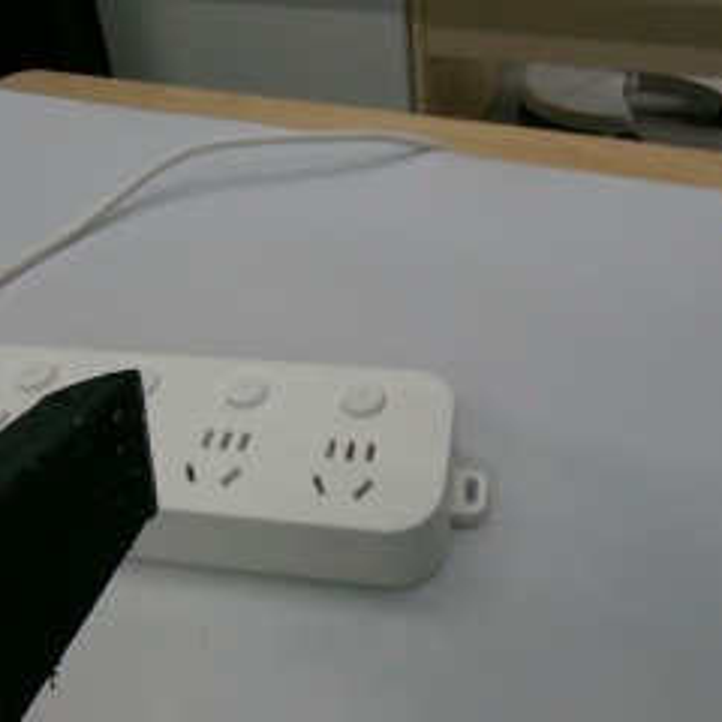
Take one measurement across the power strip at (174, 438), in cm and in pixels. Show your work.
Actual size ≈ 7.2 cm
Edges: (164, 556), (182, 358)
Size in the image = √((182 − 164)² + (556 − 358)²) = 199 px
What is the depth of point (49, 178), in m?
0.44
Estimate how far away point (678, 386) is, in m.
0.26
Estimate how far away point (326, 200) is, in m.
0.39
